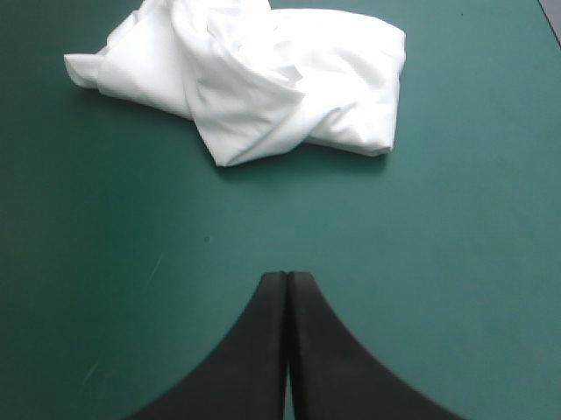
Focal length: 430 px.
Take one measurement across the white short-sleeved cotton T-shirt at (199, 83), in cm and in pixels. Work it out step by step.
Real span ~ 30.2 cm
Edges: (74, 83), (399, 83)
Span in the image = 399 - 74 = 325 px
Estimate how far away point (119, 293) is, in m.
0.310
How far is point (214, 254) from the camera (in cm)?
32.6
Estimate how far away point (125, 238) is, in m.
0.334
